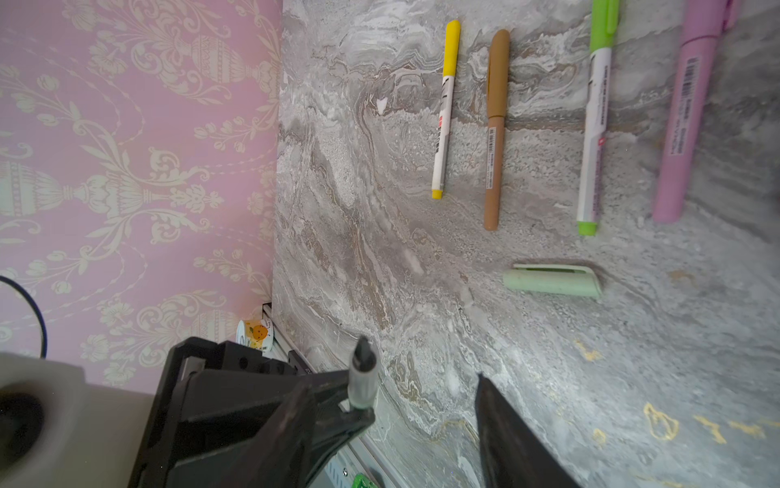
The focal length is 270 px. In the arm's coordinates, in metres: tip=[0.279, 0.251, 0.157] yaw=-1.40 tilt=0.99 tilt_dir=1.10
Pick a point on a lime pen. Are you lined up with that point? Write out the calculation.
Lime pen: pixel (591, 168)
Where the gripper would land if it went straight down: (553, 324)
Gap right in the picture ≈ 0.029 m
Gap up in the picture ≈ 0.091 m
Picture right, in the arm's axes = (cos(yaw), sin(yaw)) = (cos(-1.40), sin(-1.40)) = (0.170, -0.985)
Picture up, in the arm's axes = (-sin(yaw), cos(yaw)) = (0.985, 0.170)
Move = gap right × picture right + gap up × picture up = 0.029 × (0.170, -0.985) + 0.091 × (0.985, 0.170) = (0.095, -0.013) m
New position = tip + move = (0.279, 0.251) + (0.095, -0.013) = (0.374, 0.238) m
Distance to move = √(0.095² + (-0.013)²) = 0.096 m
Lined up (within 0.02 m)? 0.096 ≥ 0.02, so no
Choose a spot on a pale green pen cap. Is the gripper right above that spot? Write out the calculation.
Pale green pen cap: pixel (548, 278)
Where the gripper would land if it went straight down: (553, 324)
Gap right in the picture ≈ 0.002 m
Gap up in the picture ≈ 0.029 m
Picture right, in the arm's axes = (cos(yaw), sin(yaw)) = (cos(-1.40), sin(-1.40)) = (0.170, -0.985)
Picture up, in the arm's axes = (-sin(yaw), cos(yaw)) = (0.985, 0.170)
Move = gap right × picture right + gap up × picture up = 0.002 × (0.170, -0.985) + 0.029 × (0.985, 0.170) = (0.029, 0.003) m
New position = tip + move = (0.279, 0.251) + (0.029, 0.003) = (0.308, 0.254) m
Distance to move = √(0.029² + 0.003²) = 0.029 m
Lined up (within 0.02 m)? 0.029 ≥ 0.02, so no
